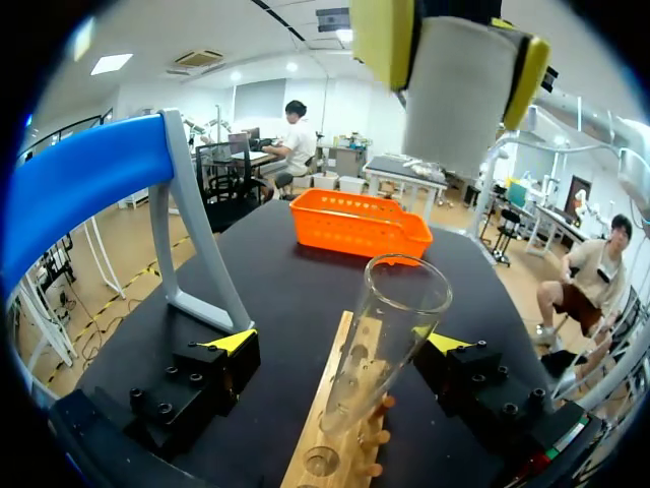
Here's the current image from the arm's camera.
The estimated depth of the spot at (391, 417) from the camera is 17.6 cm.
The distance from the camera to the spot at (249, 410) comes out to 16.8 cm.
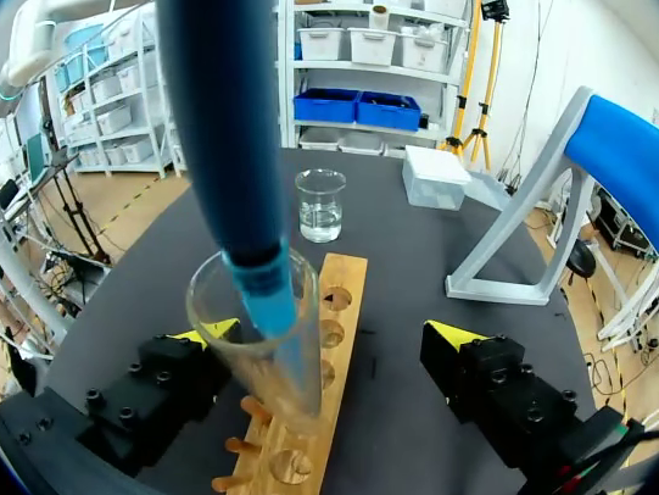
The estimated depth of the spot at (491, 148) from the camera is 191.0 cm.
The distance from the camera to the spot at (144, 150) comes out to 217.9 cm.
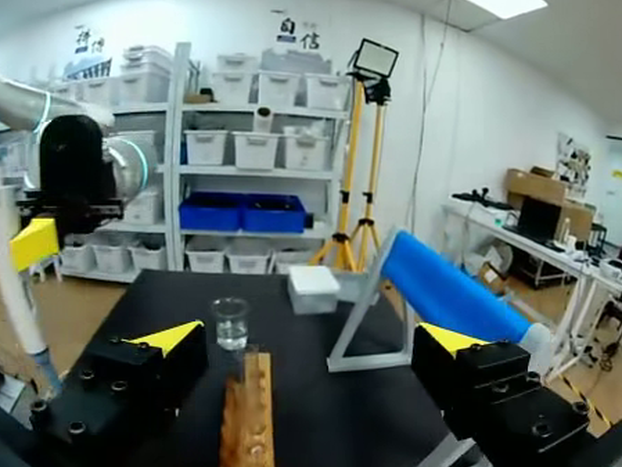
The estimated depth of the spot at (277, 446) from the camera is 31.9 cm.
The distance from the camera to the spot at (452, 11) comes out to 192.6 cm.
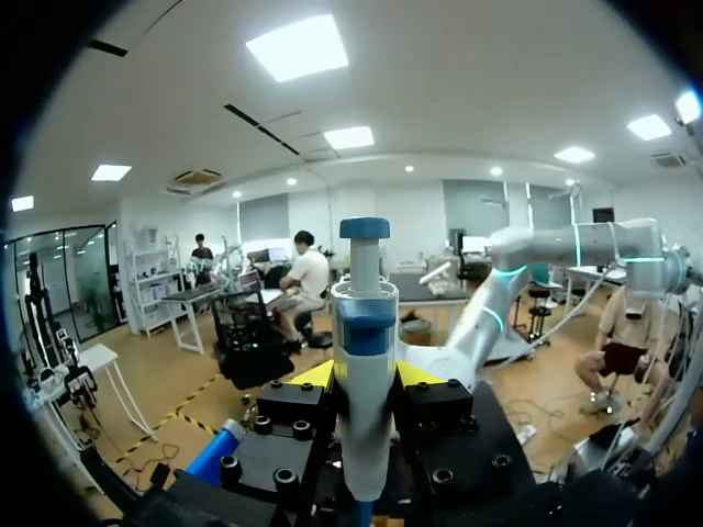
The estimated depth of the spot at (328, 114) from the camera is 207.9 cm.
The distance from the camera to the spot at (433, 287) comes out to 192.0 cm.
